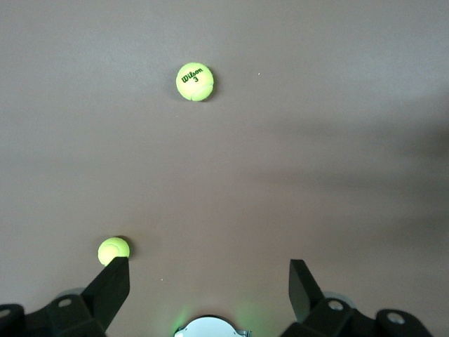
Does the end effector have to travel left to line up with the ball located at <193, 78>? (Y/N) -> Y.
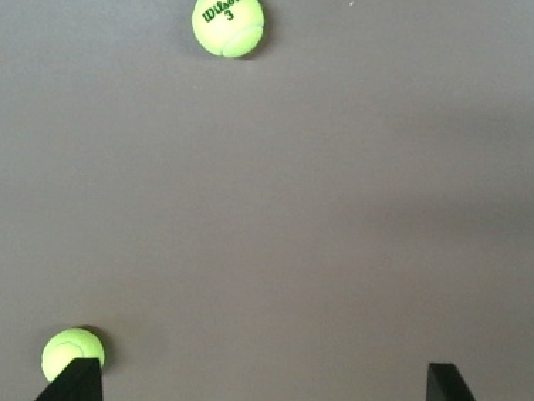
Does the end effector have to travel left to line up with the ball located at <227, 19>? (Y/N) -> Y.
